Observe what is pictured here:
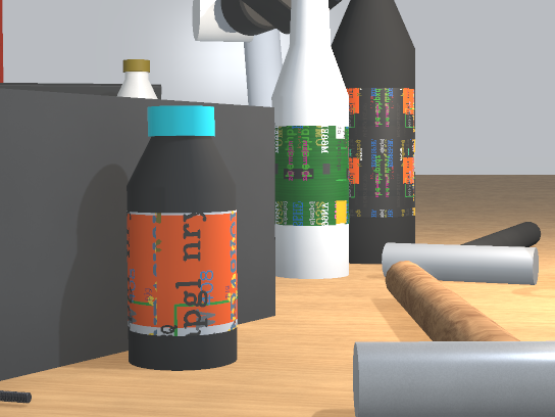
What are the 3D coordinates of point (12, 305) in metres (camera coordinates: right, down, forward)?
(-0.110, 0.040, 0.414)

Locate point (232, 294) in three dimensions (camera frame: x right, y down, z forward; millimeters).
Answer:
(-20, 38, 442)

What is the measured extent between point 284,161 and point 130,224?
326mm

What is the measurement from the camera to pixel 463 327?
1.312 feet

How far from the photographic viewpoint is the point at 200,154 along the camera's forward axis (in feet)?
1.42

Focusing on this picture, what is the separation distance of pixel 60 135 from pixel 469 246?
379 millimetres

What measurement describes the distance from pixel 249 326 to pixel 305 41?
290 mm

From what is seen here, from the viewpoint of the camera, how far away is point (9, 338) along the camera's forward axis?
1.357 ft

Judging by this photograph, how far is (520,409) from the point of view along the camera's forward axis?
33.9 centimetres

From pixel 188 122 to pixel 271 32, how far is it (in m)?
0.85

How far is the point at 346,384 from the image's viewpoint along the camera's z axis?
15.82 inches

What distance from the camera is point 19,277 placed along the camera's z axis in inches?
16.43

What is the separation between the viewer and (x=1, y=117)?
407 mm

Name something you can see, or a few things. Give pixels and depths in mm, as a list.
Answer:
- hammer [475,258]: 717 mm
- bolt [0,396]: 369 mm

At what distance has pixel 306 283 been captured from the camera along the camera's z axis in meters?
0.72
